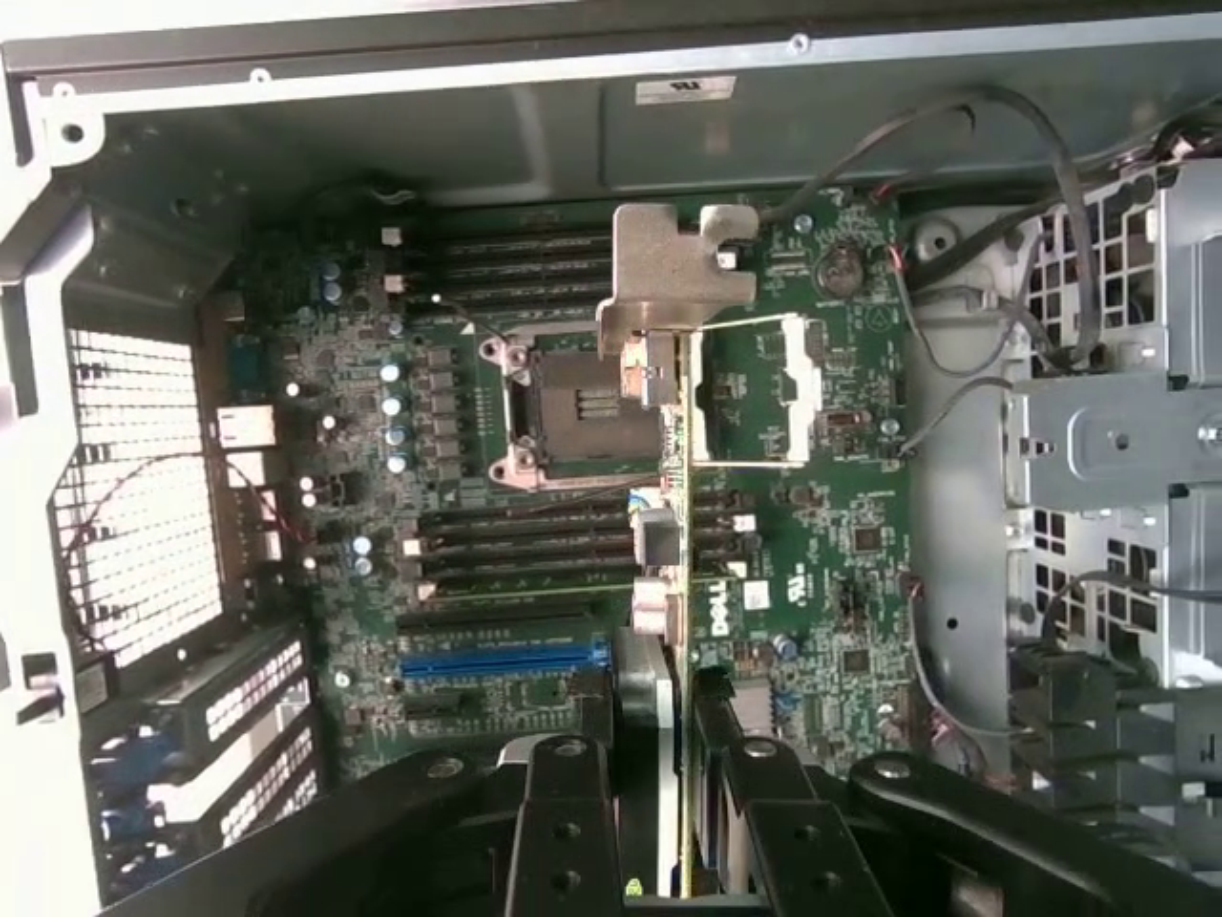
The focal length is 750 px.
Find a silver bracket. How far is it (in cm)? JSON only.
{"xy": [1096, 440], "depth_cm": 27.0}
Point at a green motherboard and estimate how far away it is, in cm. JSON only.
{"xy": [468, 453], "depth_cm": 34.7}
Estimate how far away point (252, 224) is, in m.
0.335
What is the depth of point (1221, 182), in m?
0.267
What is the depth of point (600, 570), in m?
0.349
